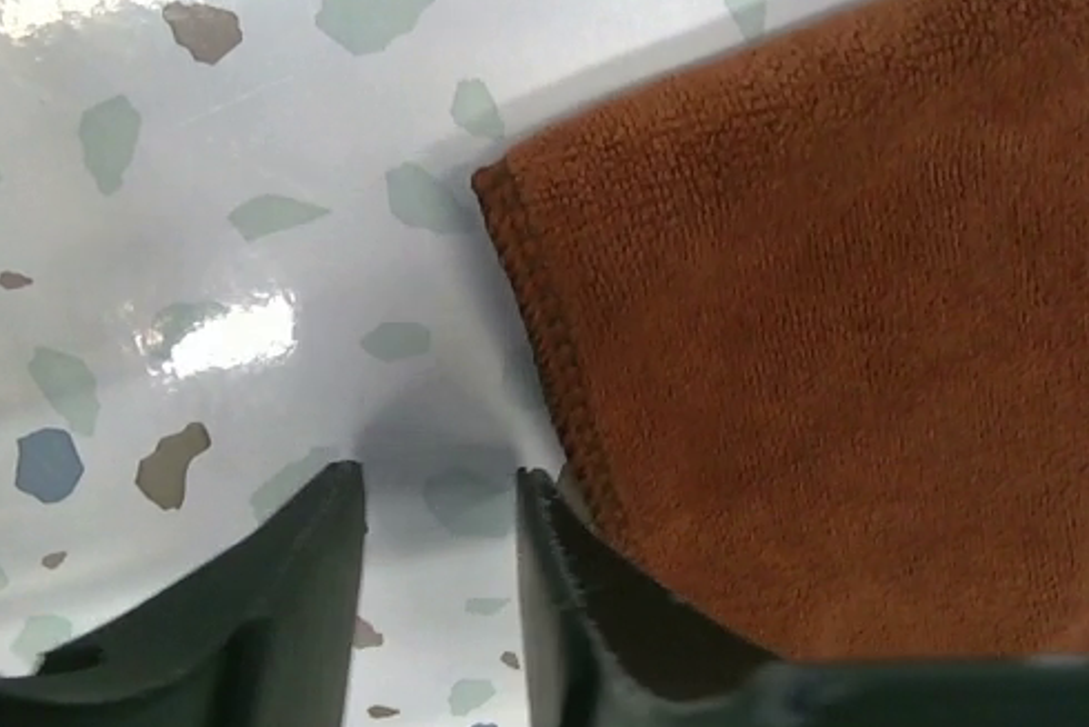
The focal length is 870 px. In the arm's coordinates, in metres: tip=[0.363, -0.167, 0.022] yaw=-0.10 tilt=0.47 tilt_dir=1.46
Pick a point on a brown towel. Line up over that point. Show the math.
Brown towel: at (850, 276)
Spot straight below the gripper: (439, 458)
Gap right in the picture ~ 0.066 m
Gap up in the picture ~ 0.037 m
Picture right, in the arm's axes = (cos(yaw), sin(yaw)) = (cos(-0.10), sin(-0.10)) = (0.995, -0.100)
Picture up, in the arm's axes = (-sin(yaw), cos(yaw)) = (0.100, 0.995)
Move = gap right * picture right + gap up * picture up = 0.066 * (0.995, -0.100) + 0.037 * (0.100, 0.995) = (0.069, 0.030) m
New position = tip + move = (0.363, -0.167) + (0.069, 0.030) = (0.432, -0.137) m
Distance to move = sqrt(0.069**2 + 0.030**2) = 0.075 m
Lined up before the move (within 0.02 m)? 0.075 >= 0.02, so no
